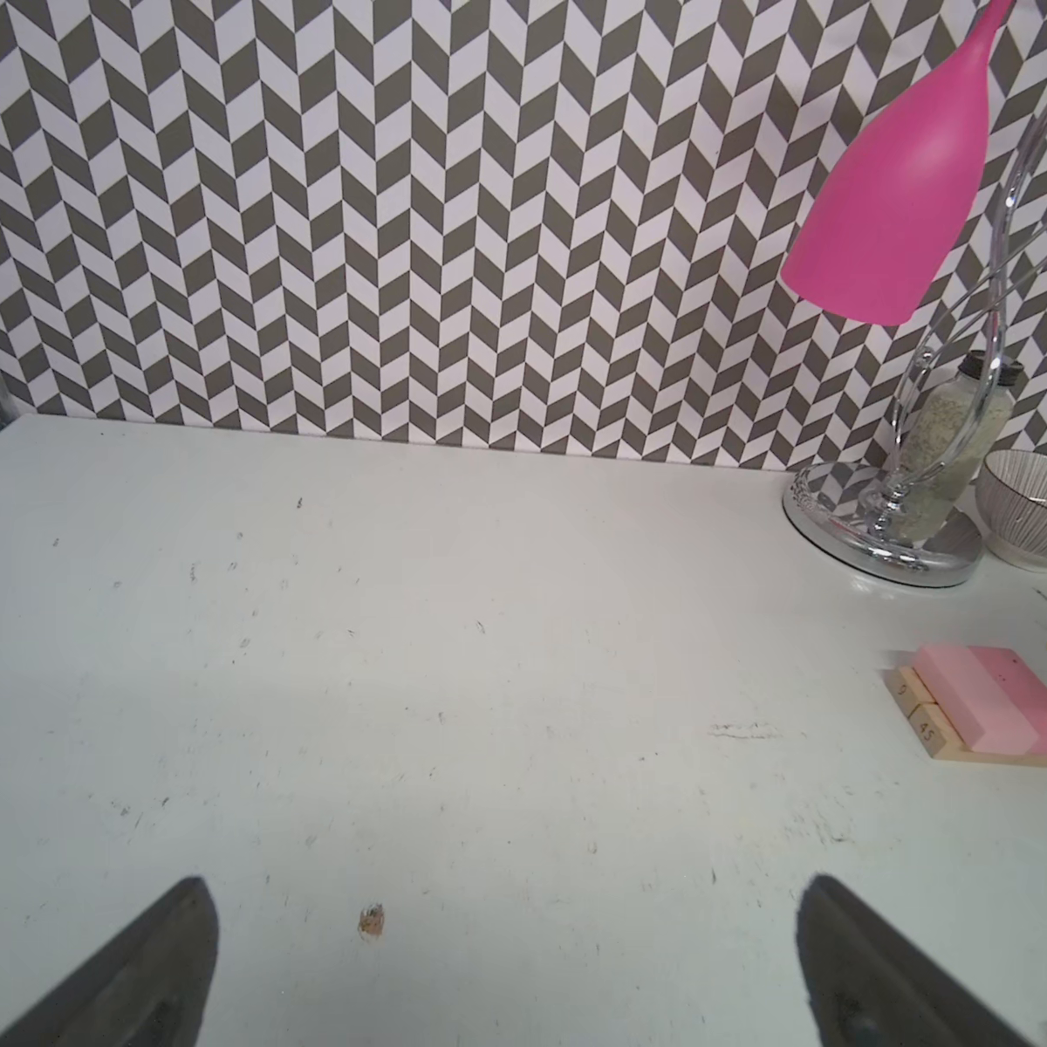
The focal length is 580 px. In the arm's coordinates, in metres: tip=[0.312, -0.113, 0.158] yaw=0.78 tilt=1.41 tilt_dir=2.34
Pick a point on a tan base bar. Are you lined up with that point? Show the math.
Tan base bar: pixel (926, 731)
Where the gripper would land, going straight down: below the image
Gap right in the image ~ 0.256 m
Gap up in the image ~ 0.166 m
Image right, in the arm's axes = (cos(yaw), sin(yaw)) = (cos(0.78), sin(0.78)) = (0.711, 0.703)
Image up, in the arm's axes = (-sin(yaw), cos(yaw)) = (-0.703, 0.711)
Move = gap right * image right + gap up * image up = 0.256 * (0.711, 0.703) + 0.166 * (-0.703, 0.711) = (0.065, 0.298) m
Target = tip + move = (0.312, -0.113) + (0.065, 0.298) = (0.377, 0.185) m
Length of the move = sqrt(0.065**2 + 0.298**2) = 0.305 m
Lined up (within 0.02 m)? 0.305 >= 0.02, so no
